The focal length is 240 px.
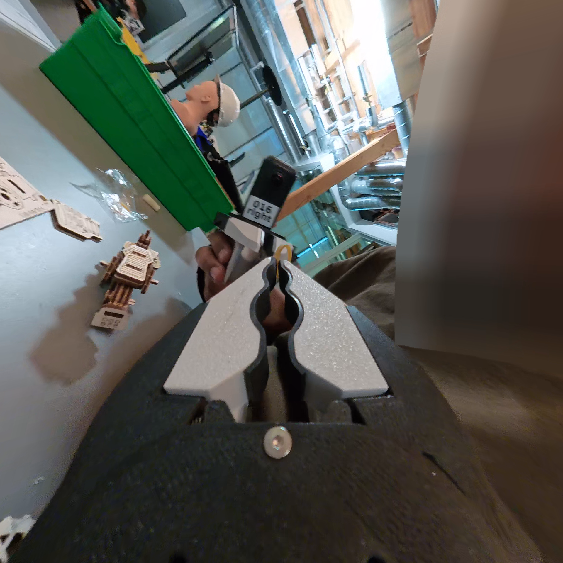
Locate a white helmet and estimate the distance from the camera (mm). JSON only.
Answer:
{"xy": [227, 105], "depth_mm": 1437}

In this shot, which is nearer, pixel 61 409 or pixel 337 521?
pixel 337 521

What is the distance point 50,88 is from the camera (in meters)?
0.276

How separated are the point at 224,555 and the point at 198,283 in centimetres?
32.2

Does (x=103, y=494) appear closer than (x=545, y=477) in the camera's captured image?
Yes

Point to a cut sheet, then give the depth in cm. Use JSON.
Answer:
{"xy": [12, 198], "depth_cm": 14.1}

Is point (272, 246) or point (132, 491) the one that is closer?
point (132, 491)

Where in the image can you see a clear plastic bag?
[117,198]

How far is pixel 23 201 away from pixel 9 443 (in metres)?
0.139

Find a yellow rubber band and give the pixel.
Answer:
(283, 251)

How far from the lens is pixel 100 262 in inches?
7.13

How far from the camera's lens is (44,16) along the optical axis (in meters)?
1.935

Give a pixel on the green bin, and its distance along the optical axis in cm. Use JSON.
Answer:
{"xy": [137, 127], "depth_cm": 33.8}

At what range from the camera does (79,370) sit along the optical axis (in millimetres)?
121

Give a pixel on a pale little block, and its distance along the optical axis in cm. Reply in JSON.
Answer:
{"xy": [151, 203], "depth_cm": 35.1}

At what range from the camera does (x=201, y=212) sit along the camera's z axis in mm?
444

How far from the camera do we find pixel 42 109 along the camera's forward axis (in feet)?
0.769

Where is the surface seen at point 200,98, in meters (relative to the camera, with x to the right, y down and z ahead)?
(-0.485, -1.087, 1.407)

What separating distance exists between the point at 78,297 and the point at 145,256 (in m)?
0.046

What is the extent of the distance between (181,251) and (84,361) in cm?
26.2

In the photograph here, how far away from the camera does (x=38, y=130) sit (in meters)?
0.208

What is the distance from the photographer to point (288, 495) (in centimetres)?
4.3

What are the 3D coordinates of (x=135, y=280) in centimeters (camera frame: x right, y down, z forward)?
(-8.9, -0.1, 14.4)
